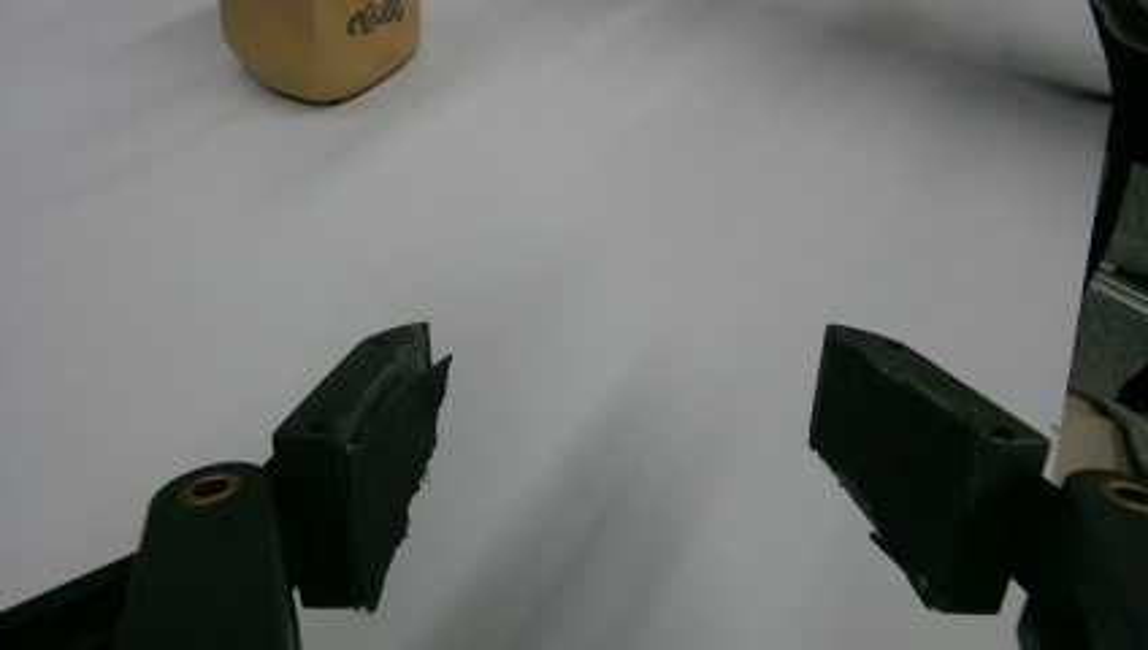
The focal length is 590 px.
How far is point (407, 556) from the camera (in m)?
0.163
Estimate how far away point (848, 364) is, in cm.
9.2
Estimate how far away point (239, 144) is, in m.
0.240
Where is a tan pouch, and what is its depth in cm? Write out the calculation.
Pixel: (320, 47)
Opposite edges: (234, 51), (412, 51)
Apparent size = 412 − 234 = 178 px
Actual size ≈ 7.4 cm
Distance from the camera = focal length × actual size ÷ apparent size = 590 × 7.4 ÷ 178 = 24.5 cm
